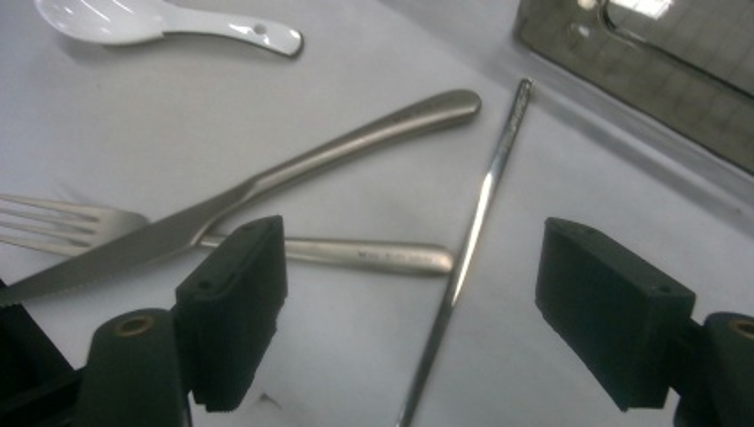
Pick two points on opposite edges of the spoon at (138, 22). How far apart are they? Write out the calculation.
Real size ~ 12.9 cm
Endpoints: (44, 17), (300, 32)
Size in the image = sqrt((300 - 44)**2 + (32 - 17)**2) = 256 px
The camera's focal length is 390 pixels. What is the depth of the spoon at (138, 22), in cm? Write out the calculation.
Distance = focal length * real size / size in the image = 390 * 12.9 / 256 = 19.7 cm
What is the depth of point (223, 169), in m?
0.179
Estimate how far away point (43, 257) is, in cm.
17.3
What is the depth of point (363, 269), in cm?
15.9
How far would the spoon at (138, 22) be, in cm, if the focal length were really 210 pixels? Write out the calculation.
Distance = focal length * real size / size in the image = 210 * 12.9 / 256 = 10.6 cm
